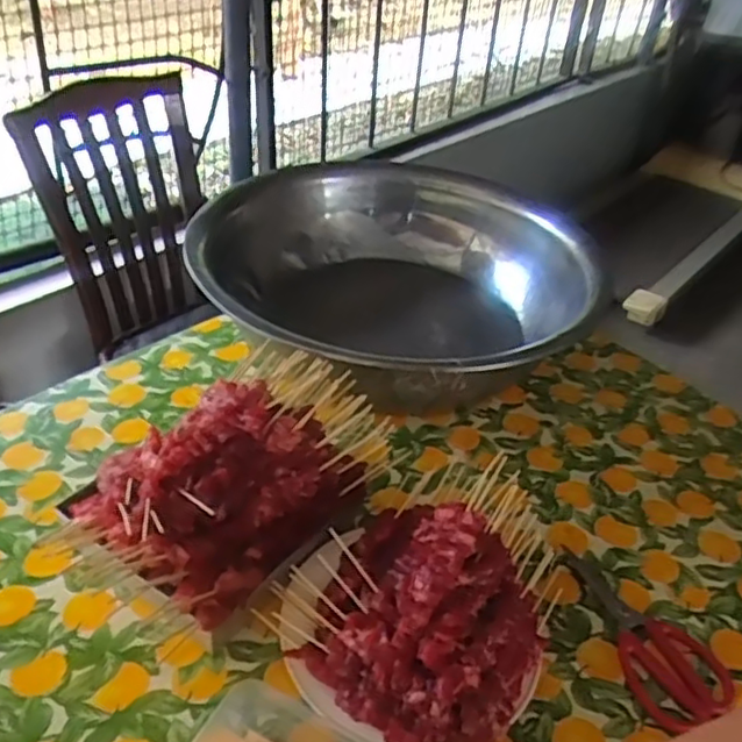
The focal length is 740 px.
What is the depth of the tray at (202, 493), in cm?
81.6
